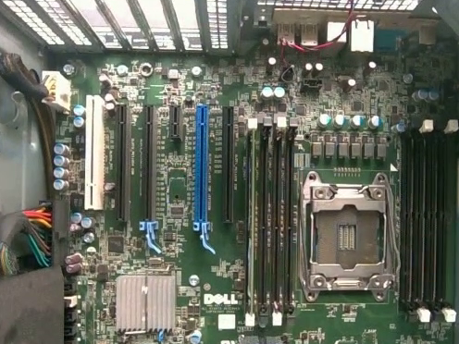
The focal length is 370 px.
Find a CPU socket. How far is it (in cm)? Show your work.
Pixel: (343, 228)
Endpoints: (346, 184), (346, 290)
Size in pixels = 290 - 184 = 106 px
Actual size: about 8.6 cm
Distance from the camera = focal length * actual size / size in pixels = 370 * 8.6 / 106 = 30.0 cm
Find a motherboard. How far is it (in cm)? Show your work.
Pixel: (257, 194)
Endpoints: (70, 216), (451, 219)
Size in pixels = sqrt((451 - 70)^2 + (219 - 216)^2) = 381 px
Actual size: about 30.7 cm
Distance from the camera = focal length * actual size / size in pixels = 370 * 30.7 / 381 = 29.8 cm
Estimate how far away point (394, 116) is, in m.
0.299
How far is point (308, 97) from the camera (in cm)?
29.6
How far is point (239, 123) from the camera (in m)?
0.294
